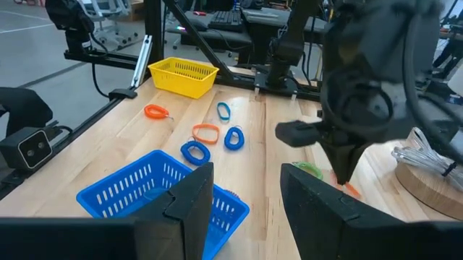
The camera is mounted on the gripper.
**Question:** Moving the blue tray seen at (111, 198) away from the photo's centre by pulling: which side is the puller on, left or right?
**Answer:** left

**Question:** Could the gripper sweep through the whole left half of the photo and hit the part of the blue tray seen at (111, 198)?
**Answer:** yes

